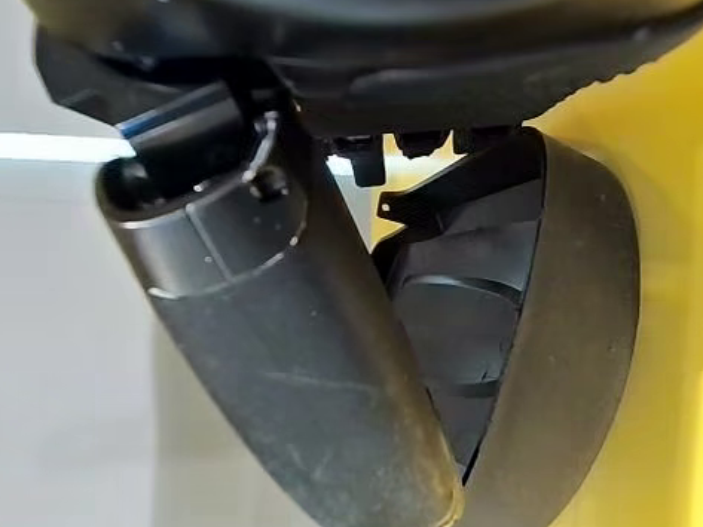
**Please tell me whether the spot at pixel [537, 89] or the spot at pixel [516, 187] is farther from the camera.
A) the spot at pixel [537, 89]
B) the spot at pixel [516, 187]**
B)

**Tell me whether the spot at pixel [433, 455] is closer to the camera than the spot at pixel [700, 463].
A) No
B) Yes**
B)

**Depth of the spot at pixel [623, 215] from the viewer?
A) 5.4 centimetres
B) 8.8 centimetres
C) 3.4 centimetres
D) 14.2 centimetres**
D)

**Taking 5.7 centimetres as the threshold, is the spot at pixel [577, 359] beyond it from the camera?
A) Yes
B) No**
A)

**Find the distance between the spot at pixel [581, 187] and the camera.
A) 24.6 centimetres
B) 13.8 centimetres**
B)

